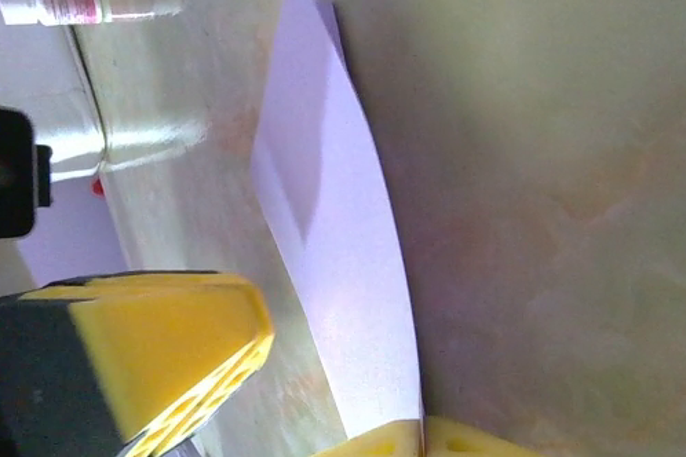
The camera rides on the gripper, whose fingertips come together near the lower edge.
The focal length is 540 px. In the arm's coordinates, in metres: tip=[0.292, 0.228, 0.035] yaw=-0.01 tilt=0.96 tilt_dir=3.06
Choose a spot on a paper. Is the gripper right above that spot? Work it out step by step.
Paper: pixel (316, 172)
Spot straight below the gripper: (511, 392)
Error right in the picture ≈ -0.071 m
Error up in the picture ≈ 0.030 m
Picture right, in the arm's axes = (cos(yaw), sin(yaw)) = (cos(-0.01), sin(-0.01)) = (1.000, -0.010)
Picture up, in the arm's axes = (-sin(yaw), cos(yaw)) = (0.010, 1.000)
Move = error right · picture right + error up · picture up = -0.071 · (1.000, -0.010) + 0.030 · (0.010, 1.000) = (-0.071, 0.031) m
Target = tip + move = (0.292, 0.228) + (-0.071, 0.031) = (0.221, 0.259) m
Distance to move = √((-0.071)² + 0.031²) = 0.077 m
Lined up (within 0.02 m)? 0.077 ≥ 0.02, so no
